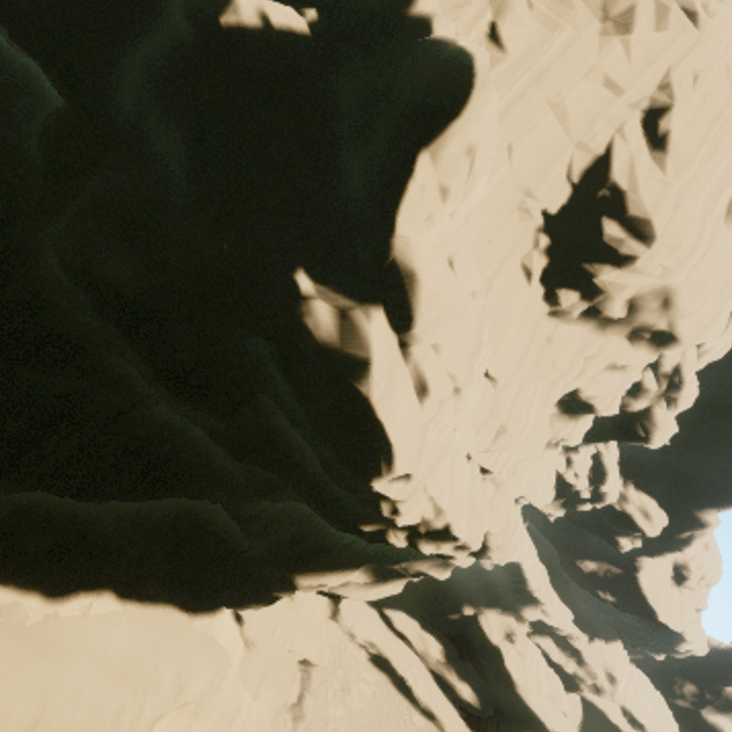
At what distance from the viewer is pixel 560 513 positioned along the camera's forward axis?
4390cm

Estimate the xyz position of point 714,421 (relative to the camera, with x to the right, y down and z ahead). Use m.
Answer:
(25.80, 4.10, 45.32)

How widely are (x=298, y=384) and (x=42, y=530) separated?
15753 millimetres

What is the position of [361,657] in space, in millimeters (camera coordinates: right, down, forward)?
(-173, 17644, 37725)

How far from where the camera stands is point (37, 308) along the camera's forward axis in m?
12.6

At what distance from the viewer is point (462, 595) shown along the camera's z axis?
43059 millimetres

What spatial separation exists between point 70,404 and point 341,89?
329 inches

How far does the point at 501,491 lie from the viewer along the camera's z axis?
817 inches

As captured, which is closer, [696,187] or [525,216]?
[525,216]

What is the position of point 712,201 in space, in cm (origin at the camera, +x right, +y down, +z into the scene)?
(1213, -560, 2248)

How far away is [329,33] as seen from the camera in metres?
12.0

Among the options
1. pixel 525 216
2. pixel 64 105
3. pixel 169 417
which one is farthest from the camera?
pixel 525 216

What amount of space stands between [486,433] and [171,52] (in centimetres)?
1128

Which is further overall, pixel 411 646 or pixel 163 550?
pixel 411 646

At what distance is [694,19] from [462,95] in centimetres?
1588

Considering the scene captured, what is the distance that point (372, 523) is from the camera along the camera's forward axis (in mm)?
12789

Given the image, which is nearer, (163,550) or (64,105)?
(64,105)

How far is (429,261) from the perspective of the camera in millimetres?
10364

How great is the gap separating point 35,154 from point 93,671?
681 inches

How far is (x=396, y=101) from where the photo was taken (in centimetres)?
1028

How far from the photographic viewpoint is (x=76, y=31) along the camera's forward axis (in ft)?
40.8

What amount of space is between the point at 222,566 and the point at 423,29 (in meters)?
22.9

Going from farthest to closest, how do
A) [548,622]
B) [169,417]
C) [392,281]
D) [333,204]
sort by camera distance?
[548,622] → [169,417] → [333,204] → [392,281]
